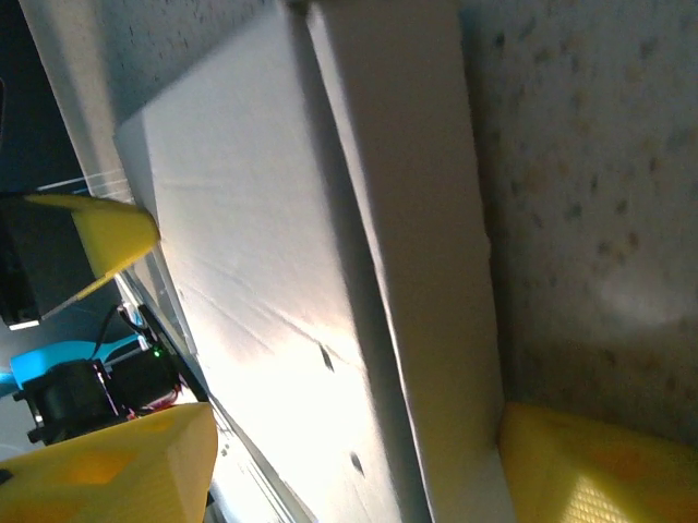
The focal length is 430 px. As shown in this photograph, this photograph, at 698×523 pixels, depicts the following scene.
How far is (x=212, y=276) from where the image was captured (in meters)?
0.168

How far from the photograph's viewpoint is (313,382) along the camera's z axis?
11.8cm

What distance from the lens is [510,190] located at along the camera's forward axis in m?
0.082

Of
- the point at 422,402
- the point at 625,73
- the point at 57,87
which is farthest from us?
the point at 57,87

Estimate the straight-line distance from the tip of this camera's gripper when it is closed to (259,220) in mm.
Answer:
53

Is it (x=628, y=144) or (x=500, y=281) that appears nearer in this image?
(x=628, y=144)

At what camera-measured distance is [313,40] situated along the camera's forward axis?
65mm

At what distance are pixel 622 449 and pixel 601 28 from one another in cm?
6.6

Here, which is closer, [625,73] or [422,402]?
[625,73]

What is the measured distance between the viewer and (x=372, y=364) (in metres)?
0.086

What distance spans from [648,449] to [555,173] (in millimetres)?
48

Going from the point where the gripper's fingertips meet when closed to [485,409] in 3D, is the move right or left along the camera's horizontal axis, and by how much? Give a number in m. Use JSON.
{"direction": "right", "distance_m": 0.029}

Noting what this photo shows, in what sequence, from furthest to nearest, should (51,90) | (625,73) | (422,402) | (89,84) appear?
(51,90) → (89,84) → (422,402) → (625,73)

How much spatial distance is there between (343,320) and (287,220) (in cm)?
2.4

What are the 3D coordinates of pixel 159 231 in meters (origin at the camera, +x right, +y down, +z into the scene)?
(-0.101, -0.018, 0.226)

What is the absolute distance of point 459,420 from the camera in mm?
91

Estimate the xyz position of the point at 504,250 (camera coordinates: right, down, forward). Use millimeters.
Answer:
(32, -3, 89)

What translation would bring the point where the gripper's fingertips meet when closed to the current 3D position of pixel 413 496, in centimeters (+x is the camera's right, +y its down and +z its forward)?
(1.3, 1.9, 0.6)

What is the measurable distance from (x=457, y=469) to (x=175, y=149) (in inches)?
5.10

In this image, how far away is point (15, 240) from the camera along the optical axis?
198 millimetres

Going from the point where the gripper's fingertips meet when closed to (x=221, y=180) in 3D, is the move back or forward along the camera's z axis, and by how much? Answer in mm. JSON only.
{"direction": "forward", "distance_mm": 23}

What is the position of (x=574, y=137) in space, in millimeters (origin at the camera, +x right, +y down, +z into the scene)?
(37, -21, 70)

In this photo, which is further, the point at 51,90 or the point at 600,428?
the point at 51,90

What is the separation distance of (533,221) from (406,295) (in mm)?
29

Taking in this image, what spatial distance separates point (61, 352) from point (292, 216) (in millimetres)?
733

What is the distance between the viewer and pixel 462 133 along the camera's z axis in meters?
0.076

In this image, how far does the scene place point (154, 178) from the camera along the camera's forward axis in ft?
0.622
